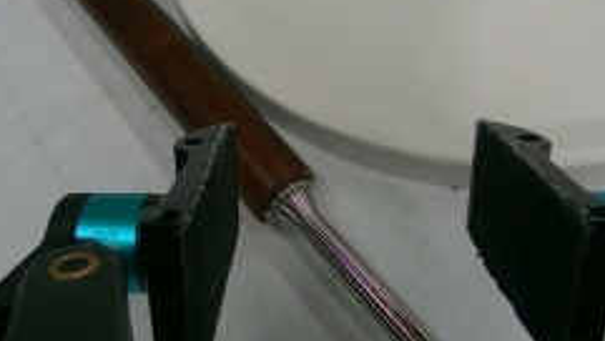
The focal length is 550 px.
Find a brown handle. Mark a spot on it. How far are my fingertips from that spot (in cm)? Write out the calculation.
Where the fingertips would meet: pixel (341, 176), depth ~ 11.2 cm
Brown handle: pixel (204, 101), depth ~ 13.8 cm
Forward = object depth - fingertip depth = 13.8 - 11.2 = 2.6 cm
Right of the fingertips ~ -3.2 cm
Down from the fingertips ~ -1.7 cm
Distance = sqrt(forward**2 + right**2 + down**2) = sqrt(2.6**2 + (-3.2)**2 + (-1.7)**2) = 4.5 cm
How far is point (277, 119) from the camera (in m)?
0.14
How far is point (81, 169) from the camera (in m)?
0.15
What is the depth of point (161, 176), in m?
0.14
